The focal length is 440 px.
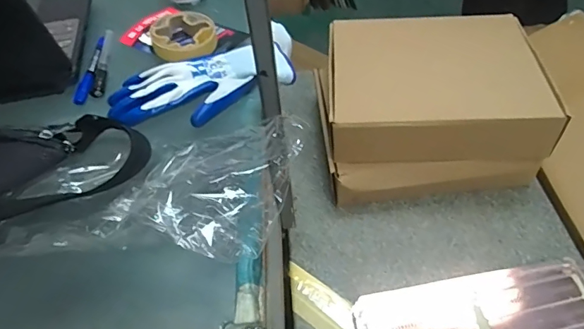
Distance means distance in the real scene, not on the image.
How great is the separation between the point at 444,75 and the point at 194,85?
38.7 centimetres

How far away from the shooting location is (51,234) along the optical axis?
37.5cm

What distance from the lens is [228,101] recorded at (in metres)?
0.49

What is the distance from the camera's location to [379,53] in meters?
0.70

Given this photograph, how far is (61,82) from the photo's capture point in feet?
1.76

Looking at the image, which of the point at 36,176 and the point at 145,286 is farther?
the point at 145,286

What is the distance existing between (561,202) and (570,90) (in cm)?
20.3

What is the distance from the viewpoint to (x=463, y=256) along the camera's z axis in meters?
0.61

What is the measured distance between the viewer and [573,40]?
773 mm

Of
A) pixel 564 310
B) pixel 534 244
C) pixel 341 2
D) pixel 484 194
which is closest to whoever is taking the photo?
pixel 564 310

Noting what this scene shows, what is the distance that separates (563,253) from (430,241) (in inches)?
7.33

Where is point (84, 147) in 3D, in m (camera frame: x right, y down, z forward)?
(-0.213, -0.017, 0.466)

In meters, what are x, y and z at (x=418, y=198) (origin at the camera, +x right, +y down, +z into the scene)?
(0.205, 0.054, 0.692)

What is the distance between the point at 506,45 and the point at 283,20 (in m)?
1.49

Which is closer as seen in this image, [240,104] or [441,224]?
[240,104]

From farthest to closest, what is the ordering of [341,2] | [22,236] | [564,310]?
[341,2]
[564,310]
[22,236]

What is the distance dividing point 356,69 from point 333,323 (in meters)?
0.39

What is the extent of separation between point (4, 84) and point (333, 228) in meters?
0.46

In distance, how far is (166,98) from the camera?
19.14 inches

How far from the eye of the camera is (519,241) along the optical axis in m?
0.62

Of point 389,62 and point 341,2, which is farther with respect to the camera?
point 341,2

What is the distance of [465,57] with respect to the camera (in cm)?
66.8

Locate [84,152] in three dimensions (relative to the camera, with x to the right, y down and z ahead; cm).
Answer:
(-21.2, -1.2, 46.3)
